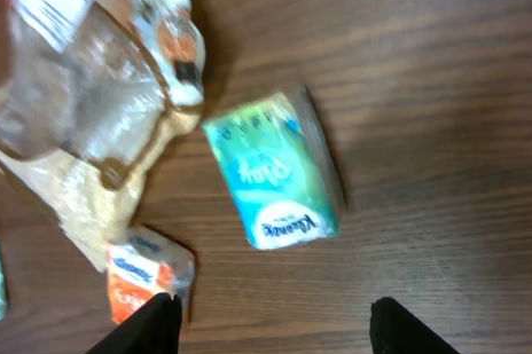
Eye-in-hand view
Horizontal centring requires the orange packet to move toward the right.
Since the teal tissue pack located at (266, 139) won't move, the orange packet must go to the right in the image to meet it.
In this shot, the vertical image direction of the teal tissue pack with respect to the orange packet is up.
